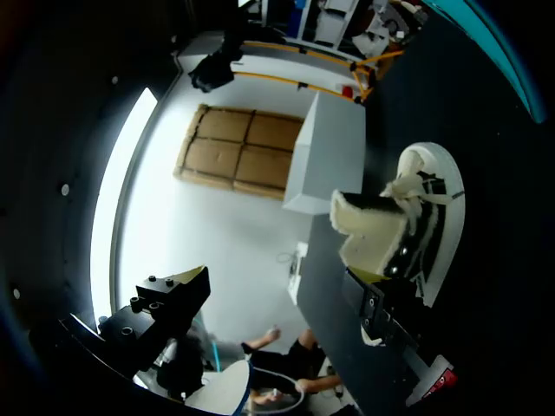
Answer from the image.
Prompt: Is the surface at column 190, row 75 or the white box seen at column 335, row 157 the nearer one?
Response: The white box seen at column 335, row 157.

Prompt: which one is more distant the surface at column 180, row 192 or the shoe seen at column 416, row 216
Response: The surface at column 180, row 192.

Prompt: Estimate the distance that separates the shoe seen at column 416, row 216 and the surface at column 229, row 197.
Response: 154.0 centimetres.

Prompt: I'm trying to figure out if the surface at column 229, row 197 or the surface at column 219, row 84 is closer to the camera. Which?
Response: The surface at column 219, row 84.

